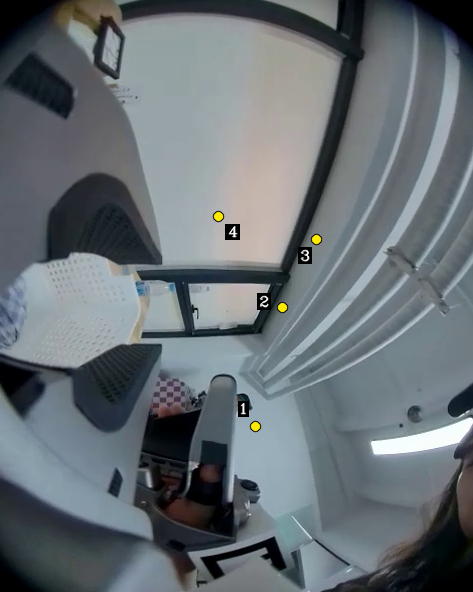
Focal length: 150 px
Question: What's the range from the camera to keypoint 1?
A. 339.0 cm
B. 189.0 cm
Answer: B

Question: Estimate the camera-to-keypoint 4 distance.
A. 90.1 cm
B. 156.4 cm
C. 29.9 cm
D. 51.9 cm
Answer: A

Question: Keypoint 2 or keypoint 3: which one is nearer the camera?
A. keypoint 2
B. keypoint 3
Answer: B

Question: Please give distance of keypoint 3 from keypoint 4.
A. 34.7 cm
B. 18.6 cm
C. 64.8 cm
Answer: C

